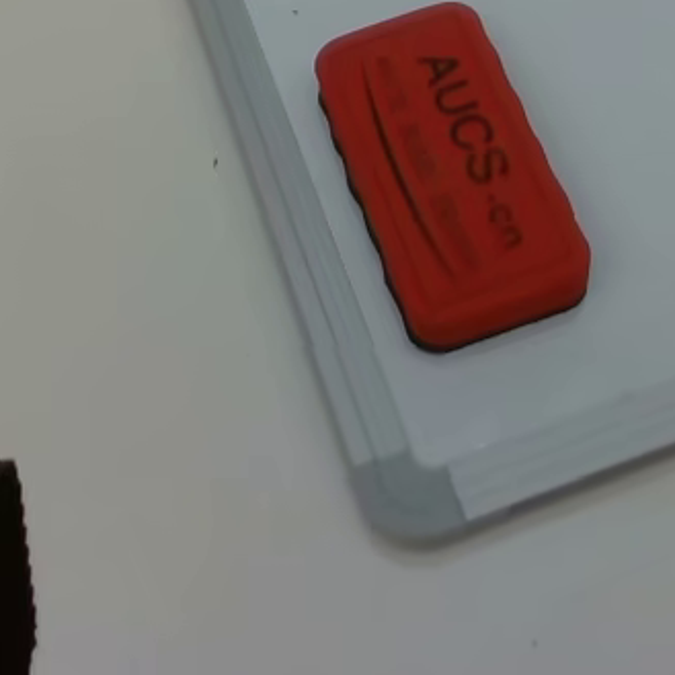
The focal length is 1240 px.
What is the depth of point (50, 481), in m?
0.346
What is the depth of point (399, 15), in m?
0.428
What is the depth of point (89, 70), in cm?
42.2
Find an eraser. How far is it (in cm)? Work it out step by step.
Position in the image: (454, 173)
Edges: (392, 18), (512, 326)
Span in pixels = √((512 - 392)² + (326 - 18)²) = 331 px
Real span ≈ 10.5 cm
Distance = focal length × real span / span in pixels = 1240 × 10.5 / 331 = 39.3 cm
